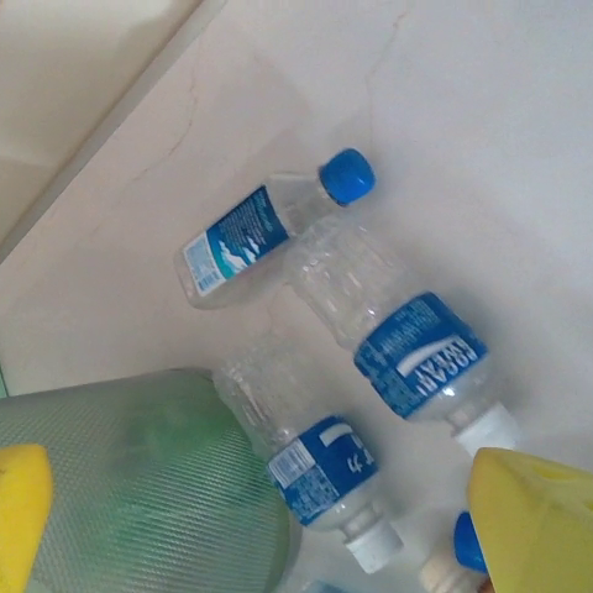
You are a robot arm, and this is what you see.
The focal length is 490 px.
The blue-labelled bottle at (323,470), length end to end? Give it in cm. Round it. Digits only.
17
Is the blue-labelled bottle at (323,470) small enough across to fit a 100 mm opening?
Yes.
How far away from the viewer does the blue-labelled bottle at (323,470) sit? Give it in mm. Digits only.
296
